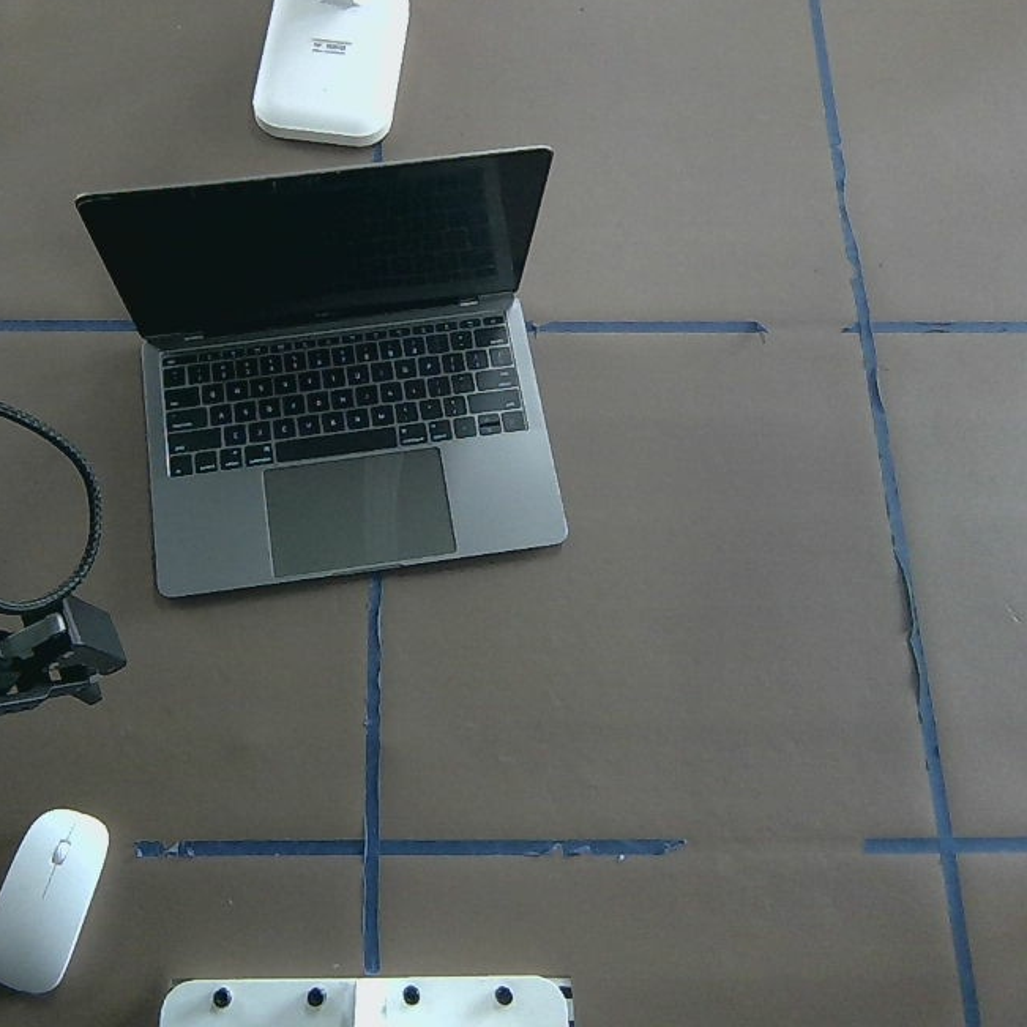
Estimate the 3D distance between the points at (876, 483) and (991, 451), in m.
0.096
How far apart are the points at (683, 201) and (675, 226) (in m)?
0.024
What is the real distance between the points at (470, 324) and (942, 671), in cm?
43.6
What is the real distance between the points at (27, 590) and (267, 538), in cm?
18.2
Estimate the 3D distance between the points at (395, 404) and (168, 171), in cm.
29.6
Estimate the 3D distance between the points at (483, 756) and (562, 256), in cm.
41.5
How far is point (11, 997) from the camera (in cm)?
71.7
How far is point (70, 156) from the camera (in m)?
0.952
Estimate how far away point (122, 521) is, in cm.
83.5
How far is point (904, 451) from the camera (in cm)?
86.0
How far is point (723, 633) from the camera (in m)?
0.815
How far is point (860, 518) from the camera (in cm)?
84.6
